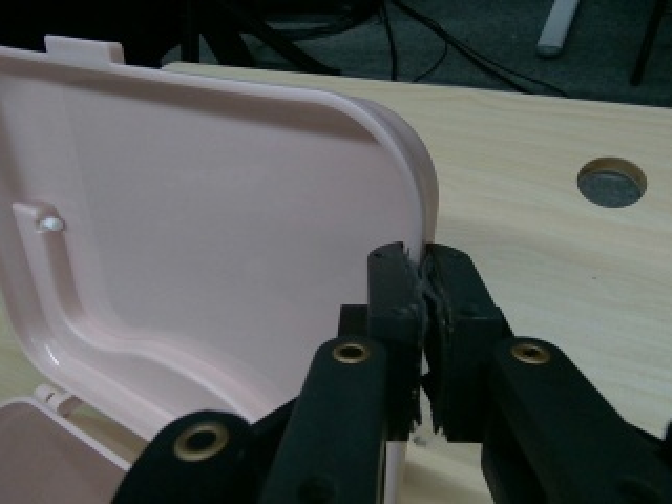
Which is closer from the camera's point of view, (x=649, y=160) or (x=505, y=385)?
(x=505, y=385)

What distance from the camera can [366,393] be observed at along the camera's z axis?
61 mm

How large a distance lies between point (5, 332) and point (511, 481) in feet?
1.682

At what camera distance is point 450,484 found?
272mm

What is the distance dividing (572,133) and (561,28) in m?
1.132

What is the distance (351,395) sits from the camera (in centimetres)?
6.1

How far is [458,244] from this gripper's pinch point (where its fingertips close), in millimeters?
252

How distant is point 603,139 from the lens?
35.7 cm

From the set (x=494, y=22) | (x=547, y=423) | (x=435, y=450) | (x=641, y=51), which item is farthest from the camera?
(x=494, y=22)

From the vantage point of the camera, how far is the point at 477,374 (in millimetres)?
75

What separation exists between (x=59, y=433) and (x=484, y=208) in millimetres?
313

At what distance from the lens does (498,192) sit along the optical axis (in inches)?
14.28

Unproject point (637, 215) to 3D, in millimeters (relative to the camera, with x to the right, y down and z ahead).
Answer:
(222, -27, 316)

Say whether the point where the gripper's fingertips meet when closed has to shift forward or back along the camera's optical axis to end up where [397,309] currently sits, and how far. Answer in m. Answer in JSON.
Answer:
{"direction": "back", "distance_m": 0.033}

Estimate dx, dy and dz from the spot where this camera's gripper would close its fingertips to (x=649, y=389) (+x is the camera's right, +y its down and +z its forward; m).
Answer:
(0.172, 0.077, 0.149)

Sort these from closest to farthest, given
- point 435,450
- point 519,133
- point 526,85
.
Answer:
point 435,450 < point 519,133 < point 526,85

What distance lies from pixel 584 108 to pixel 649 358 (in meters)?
0.222

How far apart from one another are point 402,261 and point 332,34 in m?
1.699

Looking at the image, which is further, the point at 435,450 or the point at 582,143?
the point at 582,143

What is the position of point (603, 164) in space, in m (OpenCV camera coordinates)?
(0.216, -0.070, 0.350)

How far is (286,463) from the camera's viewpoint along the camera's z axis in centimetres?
5.1

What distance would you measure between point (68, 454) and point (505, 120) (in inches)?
15.82

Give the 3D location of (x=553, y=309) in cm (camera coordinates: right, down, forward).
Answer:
(15.0, 4.0, 30.3)

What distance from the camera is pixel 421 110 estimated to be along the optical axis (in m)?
0.435

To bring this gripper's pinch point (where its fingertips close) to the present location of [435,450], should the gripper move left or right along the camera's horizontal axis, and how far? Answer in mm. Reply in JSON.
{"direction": "right", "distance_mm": 45}

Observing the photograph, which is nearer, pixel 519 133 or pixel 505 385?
pixel 505 385

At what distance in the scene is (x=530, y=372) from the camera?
0.064 m
